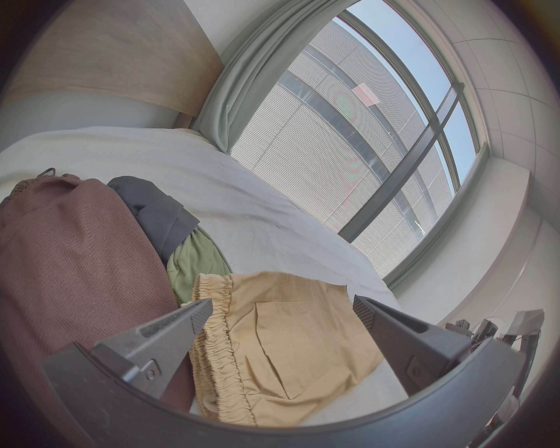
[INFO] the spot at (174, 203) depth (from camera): 0.206 metres
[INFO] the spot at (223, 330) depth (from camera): 0.123 metres
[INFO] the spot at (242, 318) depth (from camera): 0.141 metres
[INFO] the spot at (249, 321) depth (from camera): 0.154 metres
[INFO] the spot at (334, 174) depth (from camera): 1.188 metres
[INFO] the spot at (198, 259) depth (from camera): 0.178 metres
